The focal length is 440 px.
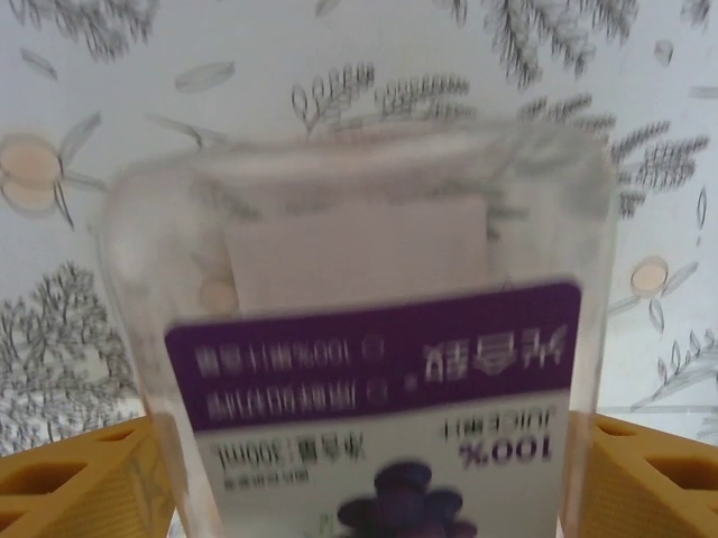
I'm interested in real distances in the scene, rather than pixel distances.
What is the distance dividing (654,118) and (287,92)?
0.246 feet

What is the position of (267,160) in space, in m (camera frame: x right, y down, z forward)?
(-0.017, -0.021, 0.086)

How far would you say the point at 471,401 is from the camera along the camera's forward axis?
0.200 feet

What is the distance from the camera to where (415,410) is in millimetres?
61

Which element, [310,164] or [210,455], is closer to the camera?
[210,455]

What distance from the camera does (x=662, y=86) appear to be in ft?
0.290

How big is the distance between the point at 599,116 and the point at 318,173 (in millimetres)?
59

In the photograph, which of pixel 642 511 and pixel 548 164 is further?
pixel 548 164

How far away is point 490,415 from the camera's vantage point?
0.062m

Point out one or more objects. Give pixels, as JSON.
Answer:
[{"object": "clear square purple-labelled plastic bottle", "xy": [370, 336]}]

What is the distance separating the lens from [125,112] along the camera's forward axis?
8.1 cm

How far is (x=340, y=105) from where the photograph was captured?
0.276ft

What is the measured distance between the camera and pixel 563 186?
0.306 ft

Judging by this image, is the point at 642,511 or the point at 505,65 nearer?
the point at 642,511

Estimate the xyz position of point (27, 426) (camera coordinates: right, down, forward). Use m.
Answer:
(-0.077, 0.037, 0.104)

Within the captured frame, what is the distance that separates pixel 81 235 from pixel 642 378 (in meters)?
0.138

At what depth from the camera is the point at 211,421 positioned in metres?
0.061

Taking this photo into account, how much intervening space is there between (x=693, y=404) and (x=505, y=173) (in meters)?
0.089
